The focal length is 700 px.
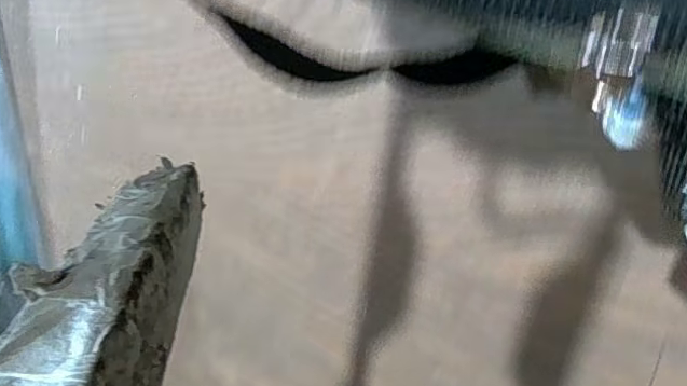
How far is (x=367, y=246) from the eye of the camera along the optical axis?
341 millimetres

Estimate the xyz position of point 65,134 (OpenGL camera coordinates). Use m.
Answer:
(-0.185, 0.039, -0.480)

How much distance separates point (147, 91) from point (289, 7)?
123 millimetres

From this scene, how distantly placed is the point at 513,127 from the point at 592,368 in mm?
105

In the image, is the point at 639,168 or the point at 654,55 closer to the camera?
the point at 654,55

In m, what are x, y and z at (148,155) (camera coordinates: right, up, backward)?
(-0.117, 0.022, -0.430)

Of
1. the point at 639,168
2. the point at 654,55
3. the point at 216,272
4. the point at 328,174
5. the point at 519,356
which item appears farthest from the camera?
the point at 216,272

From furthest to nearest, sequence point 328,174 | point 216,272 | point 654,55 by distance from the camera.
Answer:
point 216,272, point 328,174, point 654,55

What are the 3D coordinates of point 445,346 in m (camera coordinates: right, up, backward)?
(0.049, -0.073, -0.326)

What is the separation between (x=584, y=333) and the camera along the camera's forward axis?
0.919 feet

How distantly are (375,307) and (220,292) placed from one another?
11.7 cm

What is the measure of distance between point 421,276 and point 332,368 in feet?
0.290

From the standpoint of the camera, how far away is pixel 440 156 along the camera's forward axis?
0.302m

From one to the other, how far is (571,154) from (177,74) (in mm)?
227

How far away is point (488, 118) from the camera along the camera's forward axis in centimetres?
28.4

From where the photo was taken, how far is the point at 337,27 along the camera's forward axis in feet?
1.048

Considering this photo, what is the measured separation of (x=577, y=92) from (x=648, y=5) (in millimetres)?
169

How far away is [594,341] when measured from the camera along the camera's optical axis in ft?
0.912

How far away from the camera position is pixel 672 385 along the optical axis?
26.1 cm

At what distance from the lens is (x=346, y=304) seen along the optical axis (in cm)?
35.9

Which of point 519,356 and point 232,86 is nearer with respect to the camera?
point 519,356

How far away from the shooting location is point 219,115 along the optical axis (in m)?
0.383

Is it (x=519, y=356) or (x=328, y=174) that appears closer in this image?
(x=519, y=356)
